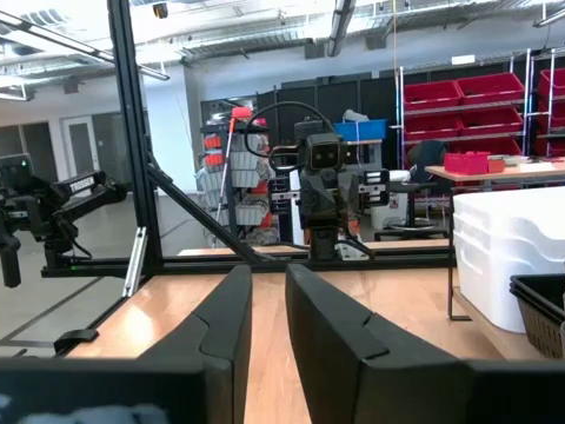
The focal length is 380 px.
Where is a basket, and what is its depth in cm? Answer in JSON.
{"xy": [538, 290], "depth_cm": 35.7}
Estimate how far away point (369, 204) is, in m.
0.60
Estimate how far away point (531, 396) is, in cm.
3.5
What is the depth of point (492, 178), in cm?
210.4
